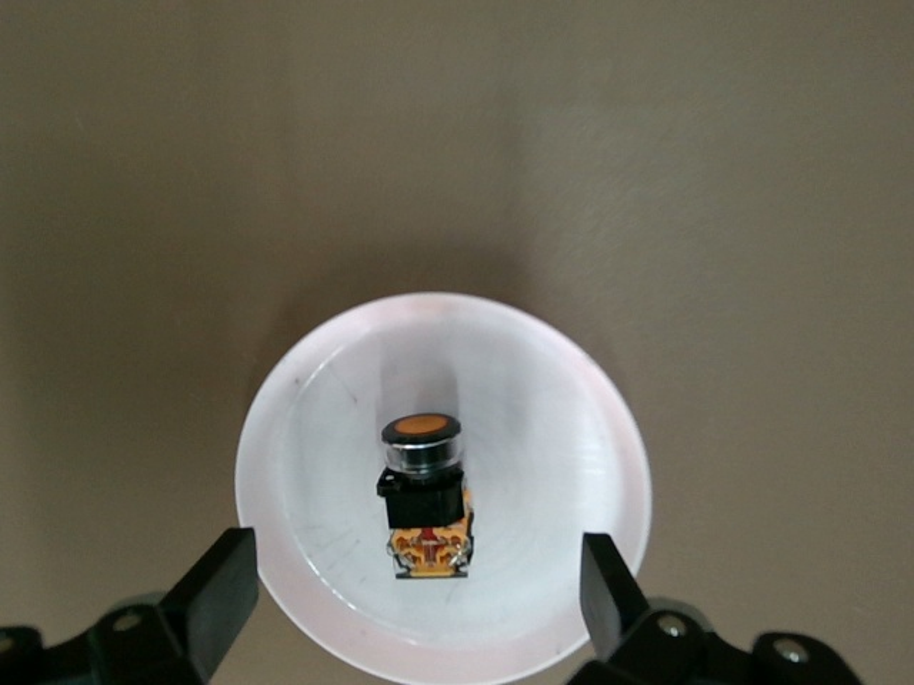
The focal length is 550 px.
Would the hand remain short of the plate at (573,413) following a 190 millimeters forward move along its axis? nope
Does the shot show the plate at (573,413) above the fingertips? yep
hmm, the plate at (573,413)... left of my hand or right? right
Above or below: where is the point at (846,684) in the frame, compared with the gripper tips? below
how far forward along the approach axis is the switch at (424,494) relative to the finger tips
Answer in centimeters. 6.7 centimeters
